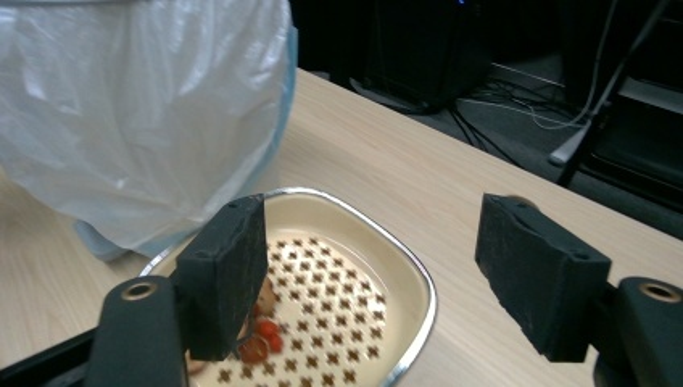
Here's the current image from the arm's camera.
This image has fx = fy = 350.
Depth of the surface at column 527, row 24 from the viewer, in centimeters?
approx. 192.2 cm

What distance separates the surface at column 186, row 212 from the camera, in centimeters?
approx. 29.7 cm

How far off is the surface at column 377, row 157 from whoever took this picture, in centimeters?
approx. 50.8 cm

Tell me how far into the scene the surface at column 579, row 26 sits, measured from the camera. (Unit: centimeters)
approx. 163.7 cm

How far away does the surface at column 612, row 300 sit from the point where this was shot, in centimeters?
approx. 6.7 cm

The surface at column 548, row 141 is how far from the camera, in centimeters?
approx. 174.7 cm

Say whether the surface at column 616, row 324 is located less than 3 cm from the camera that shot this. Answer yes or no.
no

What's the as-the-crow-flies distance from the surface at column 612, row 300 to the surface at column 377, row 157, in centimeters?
approx. 44.8 cm

